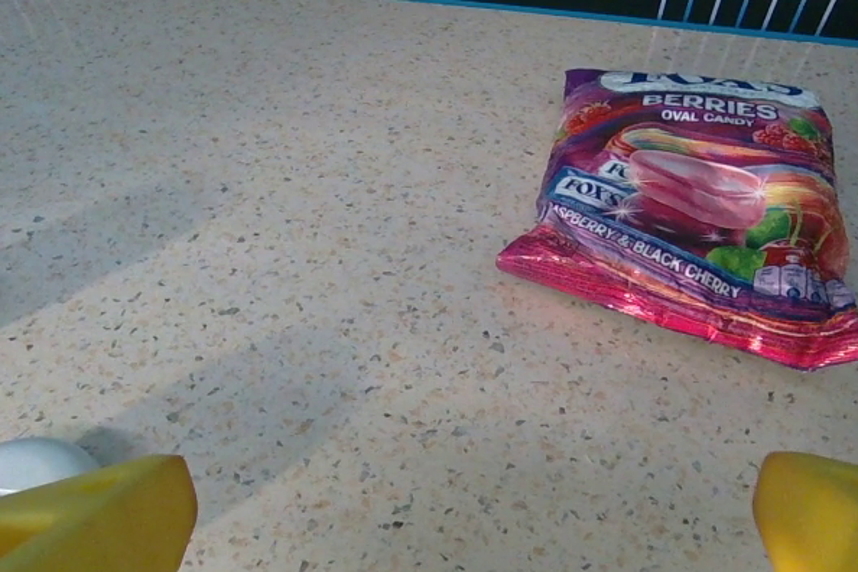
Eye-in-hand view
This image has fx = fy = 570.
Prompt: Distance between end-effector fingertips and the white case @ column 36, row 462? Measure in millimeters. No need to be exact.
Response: That's about 134 millimetres.

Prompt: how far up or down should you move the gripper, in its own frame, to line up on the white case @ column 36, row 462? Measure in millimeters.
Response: Shift 42 millimetres down.

